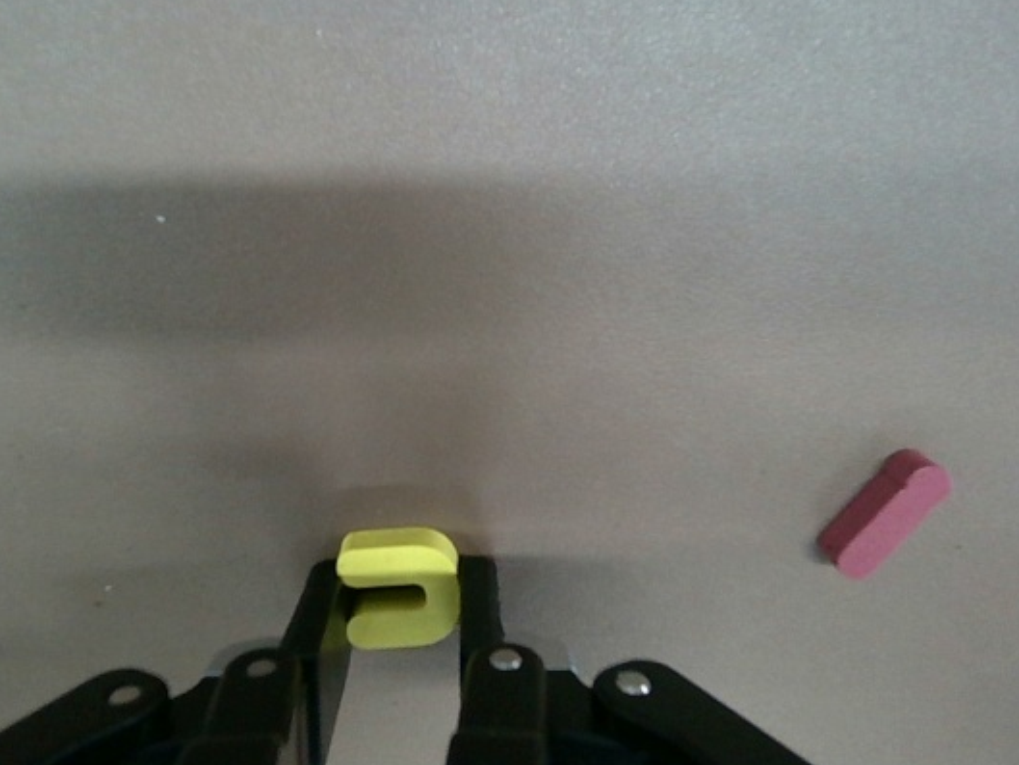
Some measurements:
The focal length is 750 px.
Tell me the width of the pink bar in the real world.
1.3cm.
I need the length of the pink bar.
2.8cm.
